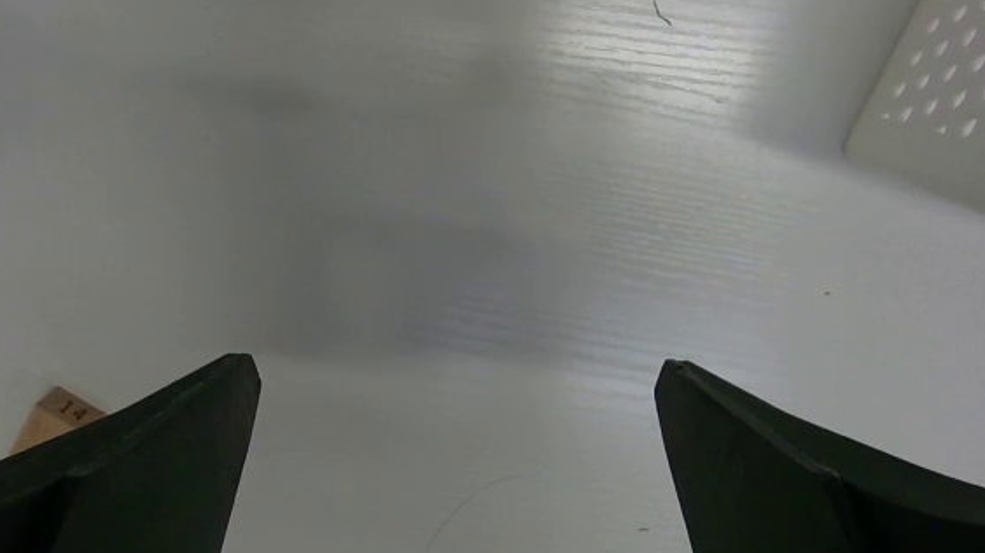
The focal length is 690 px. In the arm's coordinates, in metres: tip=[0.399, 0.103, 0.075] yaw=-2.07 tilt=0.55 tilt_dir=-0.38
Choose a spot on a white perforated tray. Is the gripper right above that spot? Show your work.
White perforated tray: at (935, 123)
Where the gripper would land: (472, 259)
Error right in the picture ~ 0.120 m
Error up in the picture ~ 0.049 m
Picture right, in the arm's axes = (cos(yaw), sin(yaw)) = (cos(-2.07), sin(-2.07)) = (-0.479, -0.878)
Picture up, in the arm's axes = (-sin(yaw), cos(yaw)) = (0.878, -0.479)
Move = error right * picture right + error up * picture up = 0.120 * (-0.479, -0.878) + 0.049 * (0.878, -0.479) = (-0.014, -0.129) m
Goal = tip + move = (0.399, 0.103) + (-0.014, -0.129) = (0.385, -0.026) m
Distance to move = sqrt((-0.014)**2 + (-0.129)**2) = 0.130 m
Lined up (within 0.02 m)? 0.130 >= 0.02, so no
